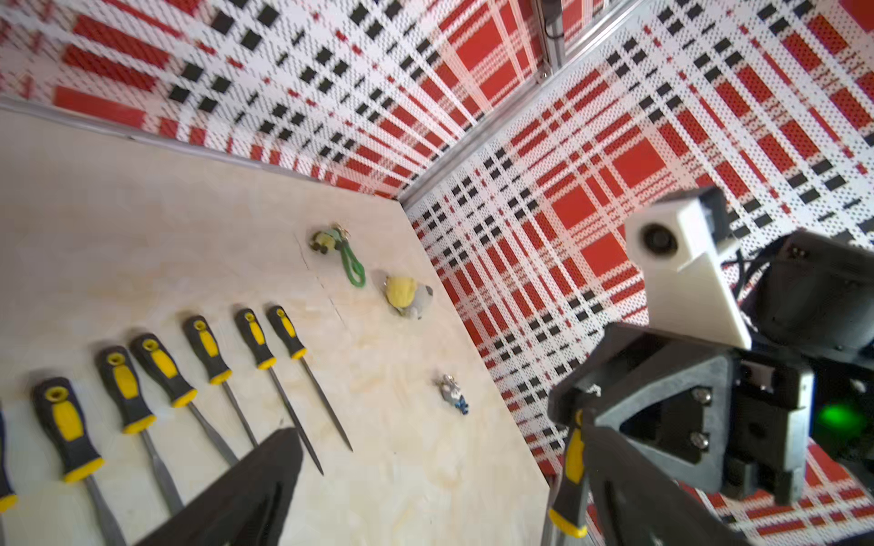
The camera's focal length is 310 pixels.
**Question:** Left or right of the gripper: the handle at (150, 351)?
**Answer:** Left

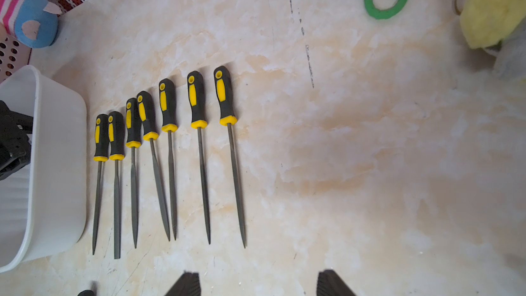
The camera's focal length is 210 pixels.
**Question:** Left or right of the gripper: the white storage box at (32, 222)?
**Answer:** Left

